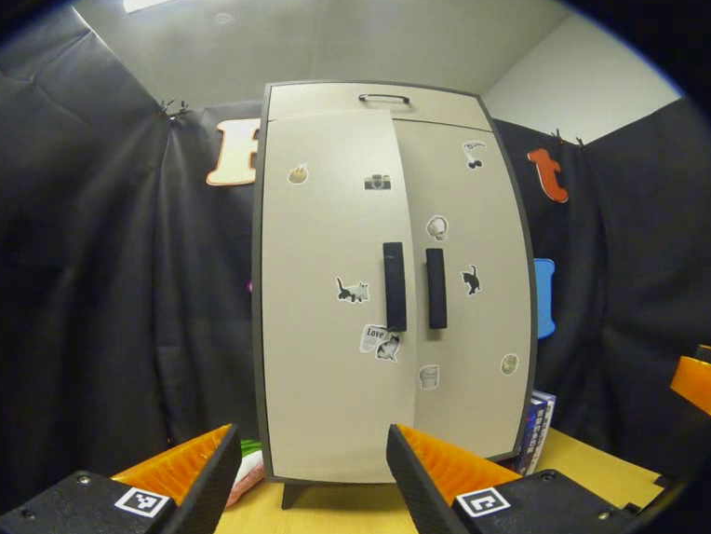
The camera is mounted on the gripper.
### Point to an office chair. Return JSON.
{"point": null}

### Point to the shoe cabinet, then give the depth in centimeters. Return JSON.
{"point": [395, 285], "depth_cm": 43.6}

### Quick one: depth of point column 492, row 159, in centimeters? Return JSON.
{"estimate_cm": 58.3}

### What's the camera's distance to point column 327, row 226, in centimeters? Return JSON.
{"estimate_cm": 47.9}

